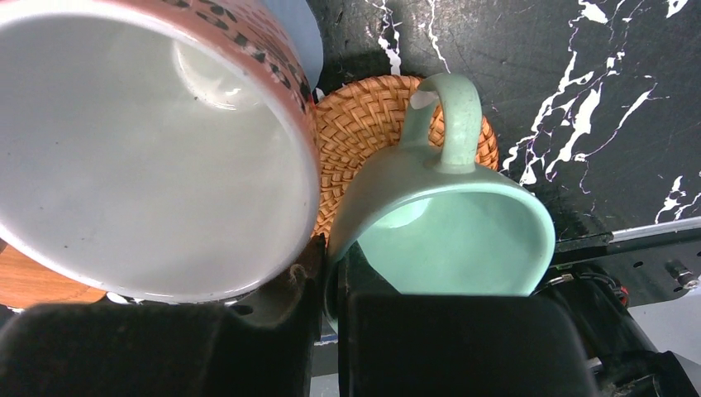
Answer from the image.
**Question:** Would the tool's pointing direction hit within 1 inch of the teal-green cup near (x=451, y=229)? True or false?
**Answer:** False.

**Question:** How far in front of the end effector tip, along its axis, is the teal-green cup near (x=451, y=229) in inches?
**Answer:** About 0.6 inches.

